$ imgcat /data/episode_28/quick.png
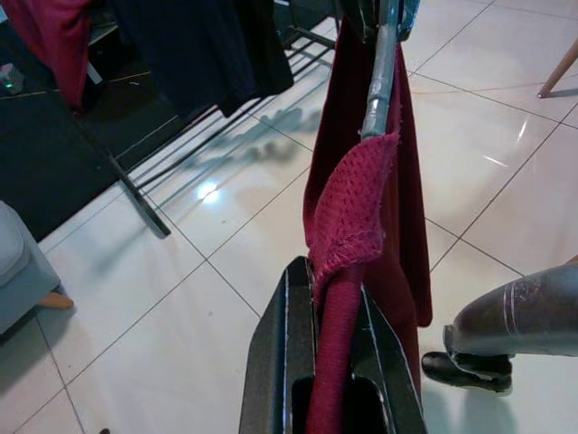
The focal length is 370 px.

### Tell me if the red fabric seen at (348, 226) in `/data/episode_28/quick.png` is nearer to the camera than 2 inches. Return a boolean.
False

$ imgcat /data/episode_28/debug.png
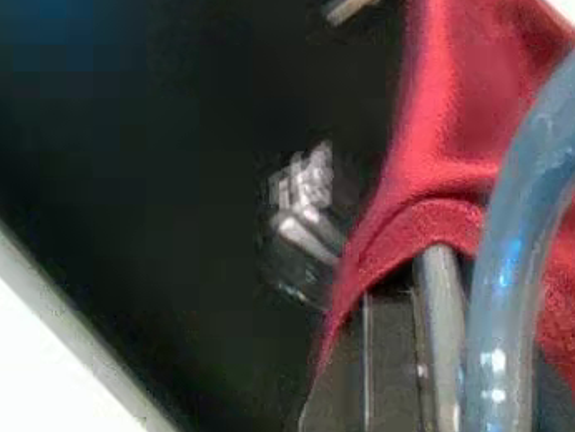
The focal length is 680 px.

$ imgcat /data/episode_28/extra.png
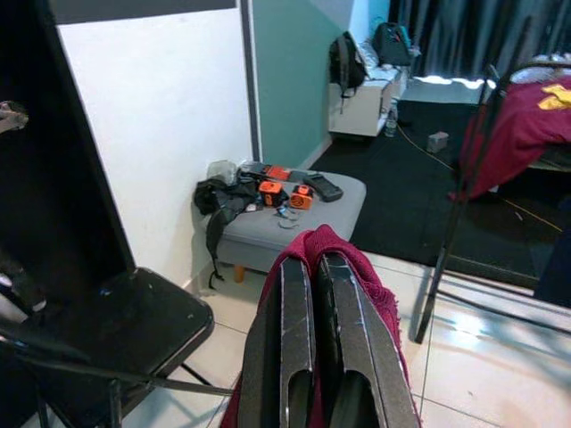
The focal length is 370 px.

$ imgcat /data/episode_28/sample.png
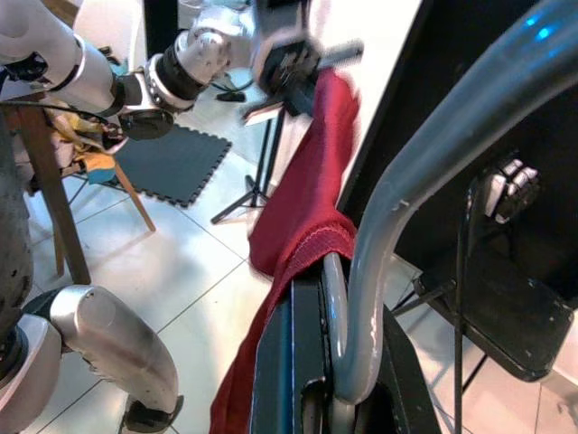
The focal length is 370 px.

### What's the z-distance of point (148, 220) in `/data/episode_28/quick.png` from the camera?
48.6 inches

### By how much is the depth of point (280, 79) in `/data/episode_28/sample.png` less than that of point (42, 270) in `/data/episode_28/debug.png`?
27.3 inches

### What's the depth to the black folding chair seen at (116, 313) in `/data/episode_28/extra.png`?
33.8 inches

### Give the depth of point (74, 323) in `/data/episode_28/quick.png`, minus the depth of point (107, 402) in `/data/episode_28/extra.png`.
15.4 inches

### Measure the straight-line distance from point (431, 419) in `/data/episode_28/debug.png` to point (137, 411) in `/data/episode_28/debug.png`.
43.9 inches

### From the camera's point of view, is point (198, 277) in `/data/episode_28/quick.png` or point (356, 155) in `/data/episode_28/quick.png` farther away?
Point (198, 277) in `/data/episode_28/quick.png`

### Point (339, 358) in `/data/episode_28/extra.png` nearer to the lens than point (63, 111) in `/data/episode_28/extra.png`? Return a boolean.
True

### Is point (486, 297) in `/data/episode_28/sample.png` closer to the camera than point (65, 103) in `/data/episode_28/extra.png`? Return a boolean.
False

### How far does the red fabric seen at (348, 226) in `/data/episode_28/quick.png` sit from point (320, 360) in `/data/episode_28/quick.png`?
1.0 inches

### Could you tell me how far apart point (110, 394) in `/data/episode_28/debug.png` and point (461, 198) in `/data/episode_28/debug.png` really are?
42.4 inches

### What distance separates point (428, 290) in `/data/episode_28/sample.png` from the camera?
36.7 inches

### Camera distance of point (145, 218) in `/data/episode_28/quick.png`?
48.9 inches

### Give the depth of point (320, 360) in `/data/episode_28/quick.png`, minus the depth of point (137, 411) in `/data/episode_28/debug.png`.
-41.5 inches

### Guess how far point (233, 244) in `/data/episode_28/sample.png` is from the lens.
53.2 inches

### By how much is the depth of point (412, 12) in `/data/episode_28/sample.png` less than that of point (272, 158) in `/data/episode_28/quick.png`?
14.2 inches

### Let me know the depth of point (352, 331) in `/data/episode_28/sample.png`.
2.4 inches

